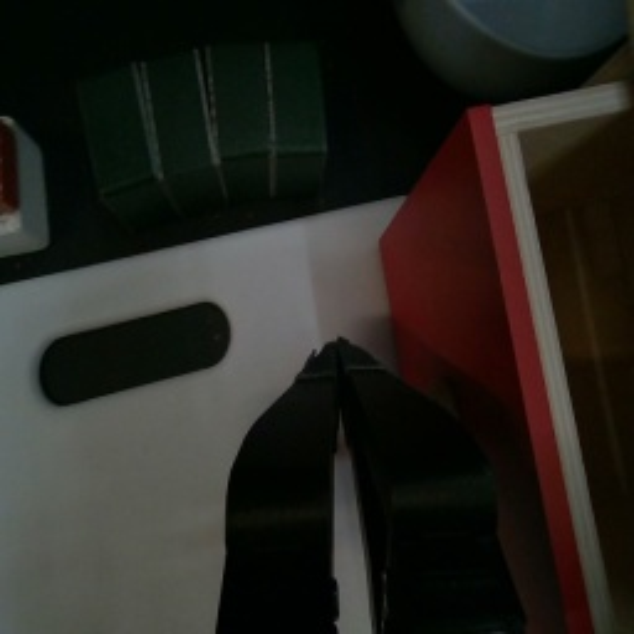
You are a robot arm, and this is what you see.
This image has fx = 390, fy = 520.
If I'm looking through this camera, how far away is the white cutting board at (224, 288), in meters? 0.184 m
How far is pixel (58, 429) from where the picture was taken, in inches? 6.7 in
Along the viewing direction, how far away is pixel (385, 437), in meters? 0.082 m
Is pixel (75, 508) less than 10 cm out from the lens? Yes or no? no
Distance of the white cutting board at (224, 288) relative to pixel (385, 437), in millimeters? 121 mm
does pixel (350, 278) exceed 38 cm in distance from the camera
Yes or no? no
